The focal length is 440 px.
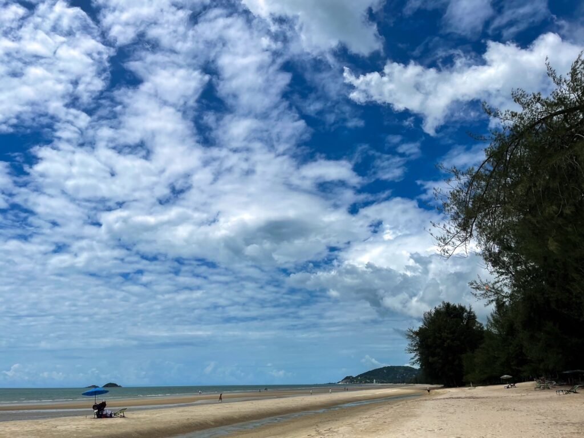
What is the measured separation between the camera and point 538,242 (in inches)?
414

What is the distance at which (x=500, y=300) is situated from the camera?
23.9 m

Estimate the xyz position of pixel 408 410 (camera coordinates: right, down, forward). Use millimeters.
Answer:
(7351, 12155, 28031)

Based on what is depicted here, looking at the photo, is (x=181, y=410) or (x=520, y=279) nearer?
(x=520, y=279)

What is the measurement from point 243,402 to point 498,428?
1998 inches

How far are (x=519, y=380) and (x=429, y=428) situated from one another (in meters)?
54.9

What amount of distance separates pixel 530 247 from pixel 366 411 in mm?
29336

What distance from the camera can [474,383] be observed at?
68750mm

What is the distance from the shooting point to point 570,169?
28.7 ft

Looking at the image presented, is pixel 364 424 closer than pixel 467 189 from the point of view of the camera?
No

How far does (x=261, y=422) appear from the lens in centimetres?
3322

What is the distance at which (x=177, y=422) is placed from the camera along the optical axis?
3186 centimetres

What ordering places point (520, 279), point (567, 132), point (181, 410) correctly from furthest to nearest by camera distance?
1. point (181, 410)
2. point (520, 279)
3. point (567, 132)

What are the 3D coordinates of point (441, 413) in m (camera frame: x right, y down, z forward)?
(7.72, 10.09, 22.92)

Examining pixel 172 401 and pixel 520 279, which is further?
pixel 172 401

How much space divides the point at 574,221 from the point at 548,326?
82.0ft

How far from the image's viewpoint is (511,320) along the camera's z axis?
129 ft

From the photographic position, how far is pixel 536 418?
1789cm

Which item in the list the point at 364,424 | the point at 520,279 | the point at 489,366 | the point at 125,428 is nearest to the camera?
the point at 520,279

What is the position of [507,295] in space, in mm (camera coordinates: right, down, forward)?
(10960, 3905, 22531)

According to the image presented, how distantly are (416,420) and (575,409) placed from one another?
7489 mm

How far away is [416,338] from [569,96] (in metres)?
75.5

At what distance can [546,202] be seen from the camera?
30.4ft
